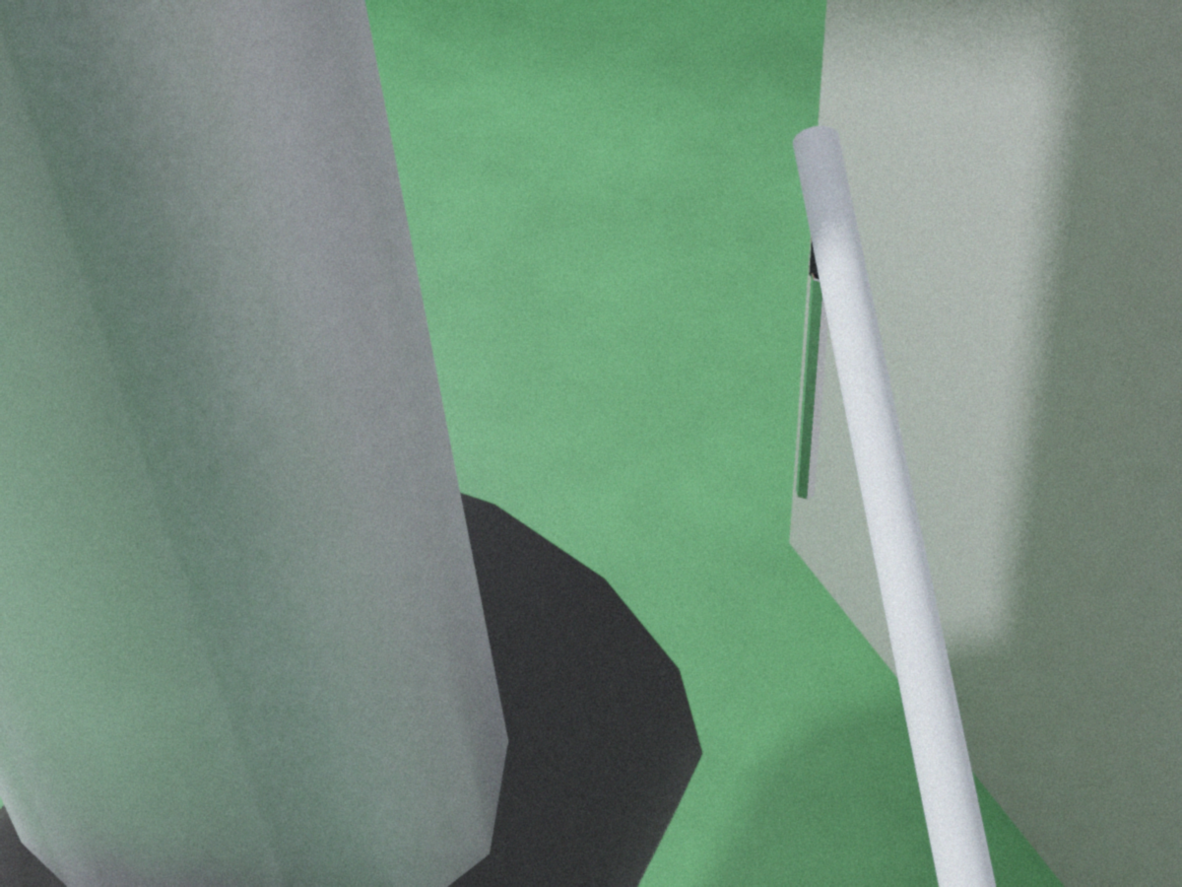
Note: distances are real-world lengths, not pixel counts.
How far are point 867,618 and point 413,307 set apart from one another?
0.374 m

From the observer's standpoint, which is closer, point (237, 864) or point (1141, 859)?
point (237, 864)

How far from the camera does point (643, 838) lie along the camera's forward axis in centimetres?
41.5

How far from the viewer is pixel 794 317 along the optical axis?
2.514 feet

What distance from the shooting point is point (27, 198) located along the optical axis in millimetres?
249

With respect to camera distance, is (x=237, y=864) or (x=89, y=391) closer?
(x=89, y=391)

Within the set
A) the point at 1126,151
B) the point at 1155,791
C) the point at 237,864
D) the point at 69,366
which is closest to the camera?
the point at 69,366

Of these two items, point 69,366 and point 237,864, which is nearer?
point 69,366

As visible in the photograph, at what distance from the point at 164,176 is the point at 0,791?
0.467 feet

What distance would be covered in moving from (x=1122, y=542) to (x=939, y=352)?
74 millimetres

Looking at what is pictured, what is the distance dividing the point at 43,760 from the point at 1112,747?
312 mm

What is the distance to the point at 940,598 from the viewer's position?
0.613 metres

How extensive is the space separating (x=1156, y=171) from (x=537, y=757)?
177mm

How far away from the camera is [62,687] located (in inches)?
12.18

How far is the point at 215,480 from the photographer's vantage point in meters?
0.286

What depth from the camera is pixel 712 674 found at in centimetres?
66.0

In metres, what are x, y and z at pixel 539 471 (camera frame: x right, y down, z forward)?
(-0.017, 0.009, 0.719)

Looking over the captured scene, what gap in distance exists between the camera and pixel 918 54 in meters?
0.519

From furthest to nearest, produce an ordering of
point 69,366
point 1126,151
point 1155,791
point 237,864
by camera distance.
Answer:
1. point 1155,791
2. point 1126,151
3. point 237,864
4. point 69,366

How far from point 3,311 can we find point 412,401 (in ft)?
0.227

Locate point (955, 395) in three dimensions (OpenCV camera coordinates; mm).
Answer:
(92, -12, 563)

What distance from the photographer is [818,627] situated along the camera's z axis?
67.2 centimetres

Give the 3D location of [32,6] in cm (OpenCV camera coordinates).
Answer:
(-5.8, -4.6, 23.4)
